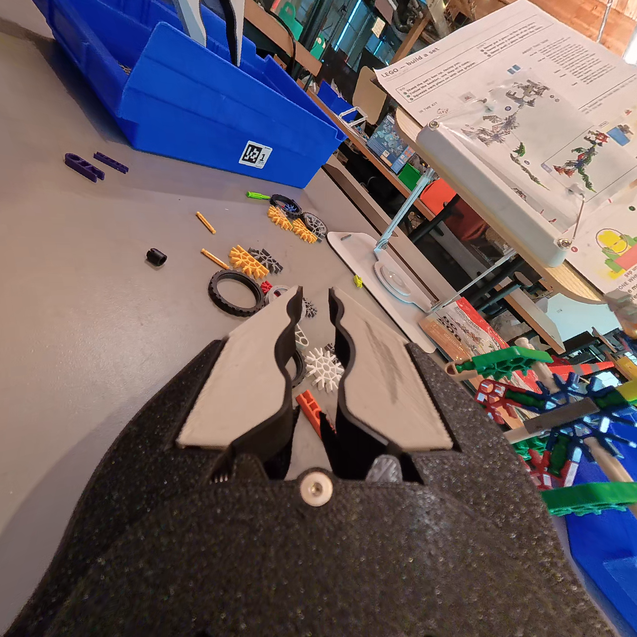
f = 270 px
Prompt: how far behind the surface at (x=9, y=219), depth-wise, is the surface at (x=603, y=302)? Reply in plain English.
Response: With the surface at (x=9, y=219) set to zero depth, the surface at (x=603, y=302) sits at 11.4 cm.

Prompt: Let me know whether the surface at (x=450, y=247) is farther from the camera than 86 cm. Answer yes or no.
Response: yes

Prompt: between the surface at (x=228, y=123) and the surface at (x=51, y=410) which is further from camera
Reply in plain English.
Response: For the surface at (x=228, y=123) versus the surface at (x=51, y=410), the deeper object is the surface at (x=228, y=123).

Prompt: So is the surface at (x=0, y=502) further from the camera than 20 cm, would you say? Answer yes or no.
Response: no

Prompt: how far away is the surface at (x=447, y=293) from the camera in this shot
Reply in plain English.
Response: The distance from the camera to the surface at (x=447, y=293) is 59.6 cm.

